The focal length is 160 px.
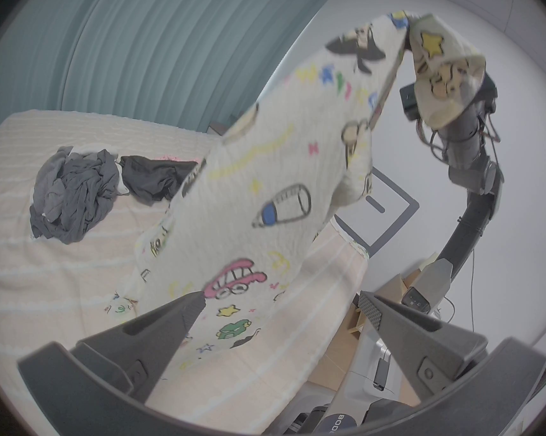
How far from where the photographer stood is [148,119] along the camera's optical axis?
100.4 centimetres

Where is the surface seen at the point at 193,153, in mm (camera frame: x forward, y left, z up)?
(775, 415, 330)

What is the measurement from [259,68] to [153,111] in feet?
3.510

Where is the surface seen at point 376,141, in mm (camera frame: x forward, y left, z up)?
(883, -662, 493)

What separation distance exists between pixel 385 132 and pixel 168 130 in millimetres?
1368

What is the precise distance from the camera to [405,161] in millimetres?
797

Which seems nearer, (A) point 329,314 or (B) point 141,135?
(A) point 329,314

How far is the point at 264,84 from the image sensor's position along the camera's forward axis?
4.656 ft

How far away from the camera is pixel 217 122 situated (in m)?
1.516

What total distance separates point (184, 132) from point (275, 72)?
1.171 meters

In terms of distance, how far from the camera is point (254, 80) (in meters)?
1.357

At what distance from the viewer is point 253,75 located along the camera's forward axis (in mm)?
1306

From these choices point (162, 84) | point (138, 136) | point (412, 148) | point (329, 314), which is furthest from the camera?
point (162, 84)

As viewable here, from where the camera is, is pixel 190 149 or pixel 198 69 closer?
pixel 190 149

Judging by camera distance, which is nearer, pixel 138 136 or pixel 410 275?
pixel 138 136

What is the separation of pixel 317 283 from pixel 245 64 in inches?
71.40

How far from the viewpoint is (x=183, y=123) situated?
1238mm

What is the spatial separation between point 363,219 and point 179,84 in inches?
67.33

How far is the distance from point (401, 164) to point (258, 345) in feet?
3.738

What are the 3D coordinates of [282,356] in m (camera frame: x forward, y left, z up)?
(0.287, -0.016, -0.294)

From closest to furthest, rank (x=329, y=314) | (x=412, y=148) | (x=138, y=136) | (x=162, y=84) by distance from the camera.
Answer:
(x=329, y=314) → (x=138, y=136) → (x=412, y=148) → (x=162, y=84)

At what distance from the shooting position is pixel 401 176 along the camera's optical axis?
827 millimetres

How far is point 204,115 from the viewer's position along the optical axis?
1.338 metres
